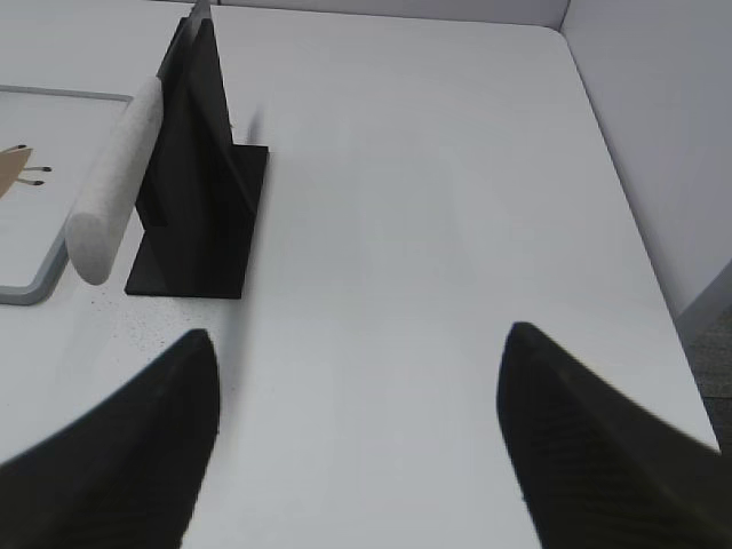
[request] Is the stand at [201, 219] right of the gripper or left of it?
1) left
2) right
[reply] 1)
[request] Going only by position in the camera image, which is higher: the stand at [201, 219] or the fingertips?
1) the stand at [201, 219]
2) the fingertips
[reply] 1)
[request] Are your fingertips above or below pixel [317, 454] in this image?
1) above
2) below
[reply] 1)
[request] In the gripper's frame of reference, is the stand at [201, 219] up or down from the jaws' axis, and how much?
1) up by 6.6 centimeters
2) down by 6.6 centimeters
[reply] 2)
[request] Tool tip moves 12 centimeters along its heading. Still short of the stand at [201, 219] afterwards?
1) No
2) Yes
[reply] 2)
